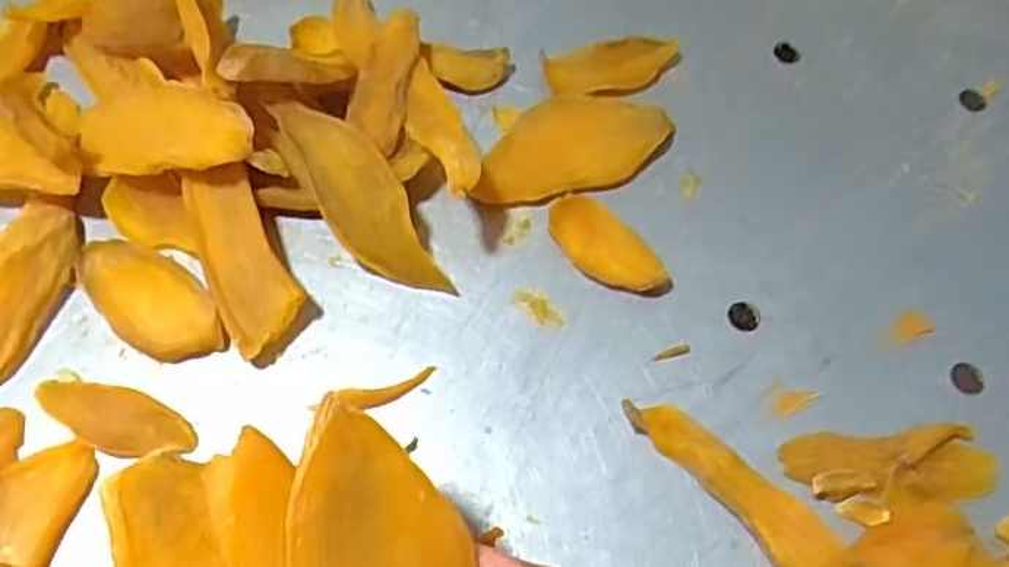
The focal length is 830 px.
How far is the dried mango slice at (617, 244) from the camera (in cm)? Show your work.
Endpoints: (551, 203), (662, 292)
Real size ≈ 6.9 cm
Apparent size = √((662 - 551)² + (292 - 203)²) = 142 px
Distance from the camera = focal length × real size / apparent size = 830 × 6.9 / 142 = 40.3 cm
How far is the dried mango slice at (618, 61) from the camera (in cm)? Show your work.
Endpoints: (545, 80), (678, 55)
Real size ≈ 7.4 cm
Apparent size = √((678 - 545)² + (80 - 55)²) = 135 px
Distance from the camera = focal length × real size / apparent size = 830 × 7.4 / 135 = 45.5 cm
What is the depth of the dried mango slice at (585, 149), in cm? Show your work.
Endpoints: (482, 162), (673, 123)
Real size ≈ 10.1 cm
Apparent size = √((673 - 482)² + (162 - 123)²) = 195 px
Distance from the camera = focal length × real size / apparent size = 830 × 10.1 / 195 = 43.0 cm
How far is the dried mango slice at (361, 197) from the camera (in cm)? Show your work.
Endpoints: (266, 108), (456, 293)
Real size ≈ 12.3 cm
Apparent size = √((456 - 266)² + (293 - 108)²) = 265 px
Distance from the camera = focal length × real size / apparent size = 830 × 12.3 / 265 = 38.5 cm
